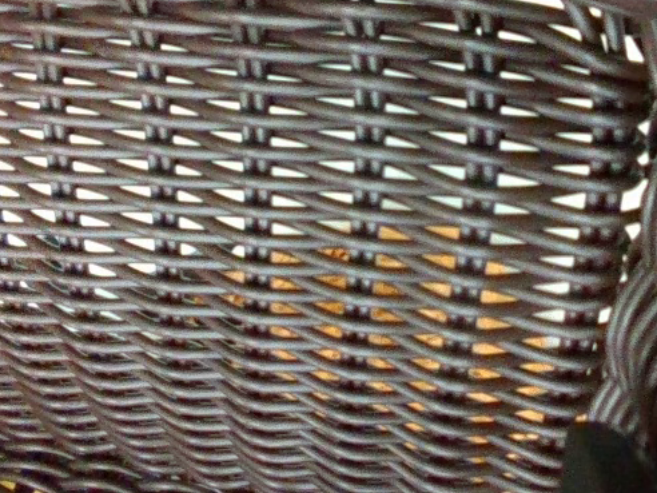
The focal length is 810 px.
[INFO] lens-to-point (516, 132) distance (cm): 17
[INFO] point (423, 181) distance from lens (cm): 18
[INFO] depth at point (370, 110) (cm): 17
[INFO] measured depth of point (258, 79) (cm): 18
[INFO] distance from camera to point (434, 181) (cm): 18
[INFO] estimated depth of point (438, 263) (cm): 18
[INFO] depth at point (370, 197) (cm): 18
